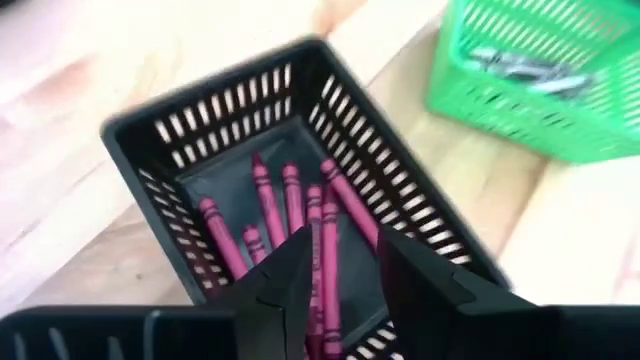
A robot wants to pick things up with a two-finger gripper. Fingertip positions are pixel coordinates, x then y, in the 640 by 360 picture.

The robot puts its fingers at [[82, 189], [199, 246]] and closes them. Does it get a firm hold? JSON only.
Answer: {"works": false, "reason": "finger_hits_object"}

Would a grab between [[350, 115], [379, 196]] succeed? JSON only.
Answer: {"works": false, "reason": "too_narrow"}

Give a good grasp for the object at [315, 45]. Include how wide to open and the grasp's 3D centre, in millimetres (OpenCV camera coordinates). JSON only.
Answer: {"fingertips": [[318, 176], [429, 167]], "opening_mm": 68, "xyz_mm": [32, -6, 185]}

